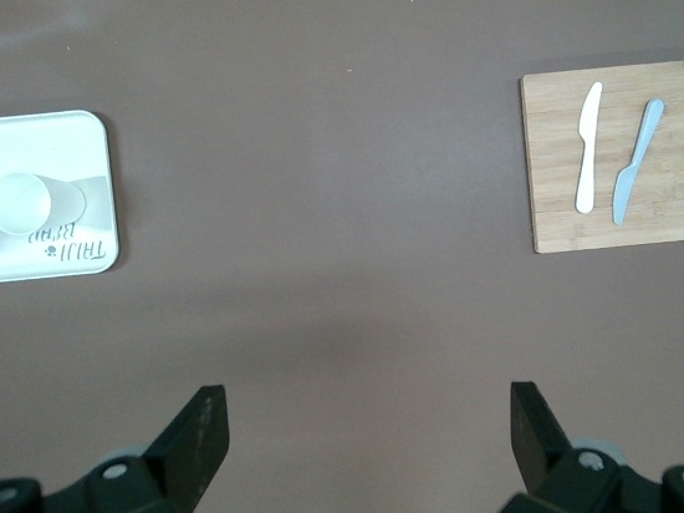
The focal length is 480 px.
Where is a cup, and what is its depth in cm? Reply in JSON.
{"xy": [37, 202], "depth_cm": 59.8}
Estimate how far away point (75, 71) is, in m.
0.645
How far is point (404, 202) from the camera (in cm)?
64.8
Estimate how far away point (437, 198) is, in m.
0.648
